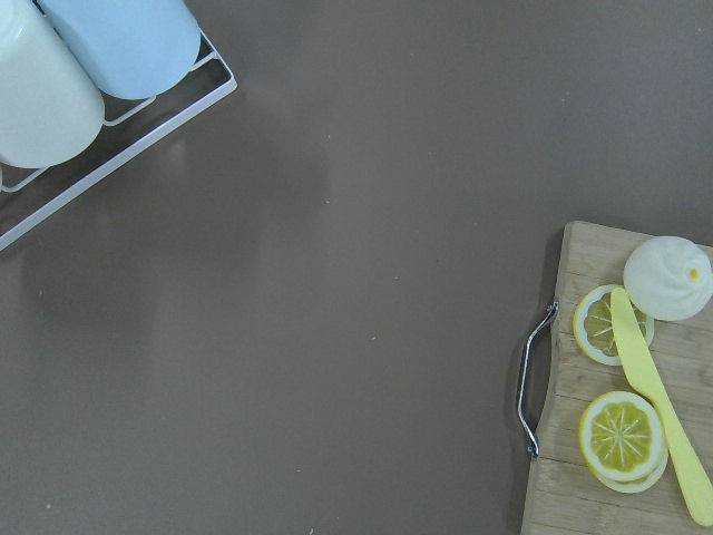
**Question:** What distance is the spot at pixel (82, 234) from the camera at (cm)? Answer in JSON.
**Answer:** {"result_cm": 38.5}

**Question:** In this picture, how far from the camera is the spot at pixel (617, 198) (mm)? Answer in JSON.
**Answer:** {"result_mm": 401}

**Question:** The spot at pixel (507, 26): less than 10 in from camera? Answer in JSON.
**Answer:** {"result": false}

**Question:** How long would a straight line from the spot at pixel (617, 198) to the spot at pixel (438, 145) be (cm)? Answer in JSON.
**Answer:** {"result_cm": 14.5}

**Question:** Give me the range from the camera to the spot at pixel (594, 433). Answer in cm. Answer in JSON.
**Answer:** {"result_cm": 34.9}

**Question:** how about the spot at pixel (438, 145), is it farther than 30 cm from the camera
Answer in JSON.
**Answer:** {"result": true}

